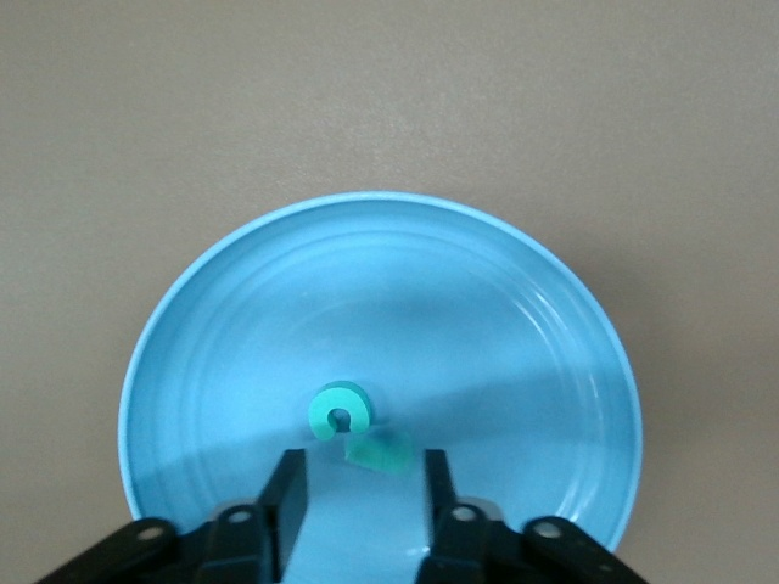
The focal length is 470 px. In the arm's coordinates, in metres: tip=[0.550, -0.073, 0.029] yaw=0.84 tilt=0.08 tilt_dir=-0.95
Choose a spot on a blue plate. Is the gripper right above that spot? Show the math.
Blue plate: at (485, 355)
Where the gripper would land: (369, 437)
Error right in the picture ≈ 0.048 m
Error up in the picture ≈ 0.034 m
Picture right, in the arm's axes = (cos(yaw), sin(yaw)) = (cos(0.84), sin(0.84)) = (0.667, 0.745)
Picture up, in the arm's axes = (-sin(yaw), cos(yaw)) = (-0.745, 0.667)
Move = error right × picture right + error up × picture up = 0.048 × (0.667, 0.745) + 0.034 × (-0.745, 0.667) = (0.007, 0.058) m
Goal = tip + move = (0.550, -0.073) + (0.007, 0.058) = (0.557, -0.015) m
Distance to move = √(0.007² + 0.058²) = 0.058 m
Lined up (within 0.02 m)? 0.058 ≥ 0.02, so no
